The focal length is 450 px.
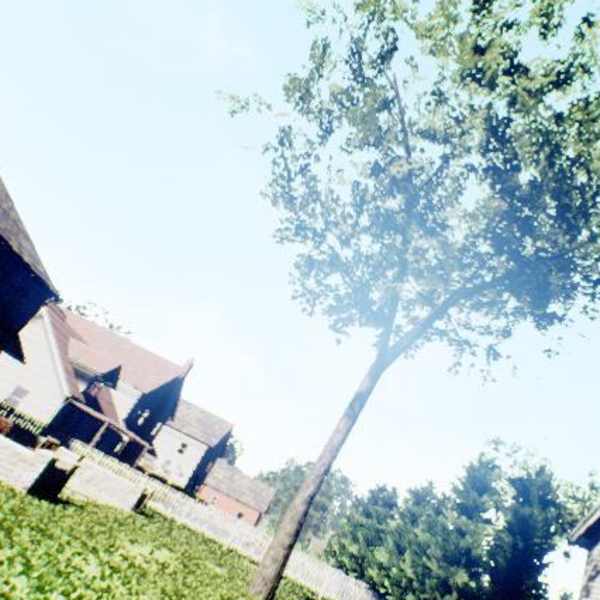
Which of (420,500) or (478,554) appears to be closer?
(478,554)

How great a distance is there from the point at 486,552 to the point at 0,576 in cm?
2710

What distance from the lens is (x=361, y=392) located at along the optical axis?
15.8m

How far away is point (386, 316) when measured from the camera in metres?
15.2

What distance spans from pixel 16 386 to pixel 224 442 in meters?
37.6

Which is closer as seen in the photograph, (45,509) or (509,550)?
(45,509)

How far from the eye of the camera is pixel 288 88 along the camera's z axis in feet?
56.9

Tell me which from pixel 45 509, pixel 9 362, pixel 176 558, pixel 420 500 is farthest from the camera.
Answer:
pixel 420 500

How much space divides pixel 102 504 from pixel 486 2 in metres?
20.3

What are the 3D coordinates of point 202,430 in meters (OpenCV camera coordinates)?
(-12.16, 17.08, 58.95)

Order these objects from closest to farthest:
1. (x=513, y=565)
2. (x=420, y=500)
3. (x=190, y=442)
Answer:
(x=513, y=565) < (x=420, y=500) < (x=190, y=442)

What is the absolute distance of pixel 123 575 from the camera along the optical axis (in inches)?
326

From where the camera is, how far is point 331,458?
1469 cm

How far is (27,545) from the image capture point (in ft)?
25.0

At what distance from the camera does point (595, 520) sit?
1347cm

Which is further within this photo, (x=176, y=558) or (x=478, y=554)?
(x=478, y=554)

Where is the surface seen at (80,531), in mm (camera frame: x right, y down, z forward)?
(-4611, 5021, 9967)

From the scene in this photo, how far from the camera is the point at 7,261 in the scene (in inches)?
861

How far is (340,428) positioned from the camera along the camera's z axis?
15.1m

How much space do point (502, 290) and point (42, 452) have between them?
16.2 metres

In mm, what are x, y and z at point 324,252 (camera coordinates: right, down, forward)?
(980, -1575, 15918)

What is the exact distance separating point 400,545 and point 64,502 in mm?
35470

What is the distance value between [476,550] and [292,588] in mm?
16429
